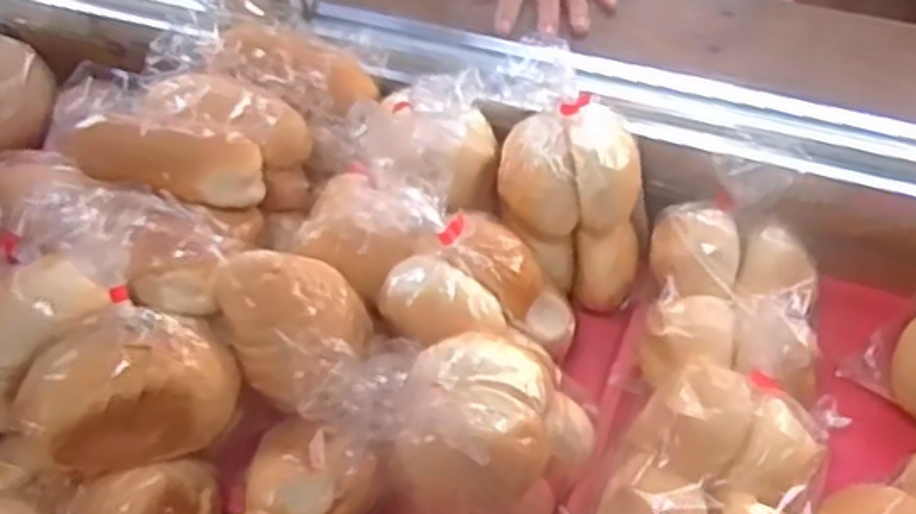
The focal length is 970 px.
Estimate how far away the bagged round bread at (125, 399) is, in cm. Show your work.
Opposite edges: (18, 390), (239, 390)
True size ≈ 13.2 cm
Size in pixels = 239 - 18 = 221 px
Distance = focal length * true size / size in pixels = 970 * 13.2 / 221 = 57.9 cm
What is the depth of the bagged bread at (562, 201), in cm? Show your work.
Opposite edges: (582, 92), (601, 311)
True size ≈ 15.5 cm
Size in pixels = sqrt((601 - 582)^2 + (311 - 92)^2) = 220 px
Distance = focal length * true size / size in pixels = 970 * 15.5 / 220 = 68.3 cm
